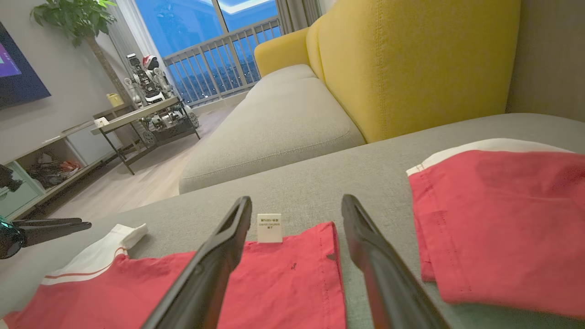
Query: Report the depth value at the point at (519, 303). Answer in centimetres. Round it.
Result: roughly 12 centimetres
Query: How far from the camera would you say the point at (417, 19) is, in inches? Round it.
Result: roughly 16 inches
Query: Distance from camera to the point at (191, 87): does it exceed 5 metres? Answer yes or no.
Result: no
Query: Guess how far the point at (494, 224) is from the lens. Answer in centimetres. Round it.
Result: roughly 15 centimetres
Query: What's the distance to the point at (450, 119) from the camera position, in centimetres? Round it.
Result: roughly 49 centimetres
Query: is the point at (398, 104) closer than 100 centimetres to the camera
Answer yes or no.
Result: yes
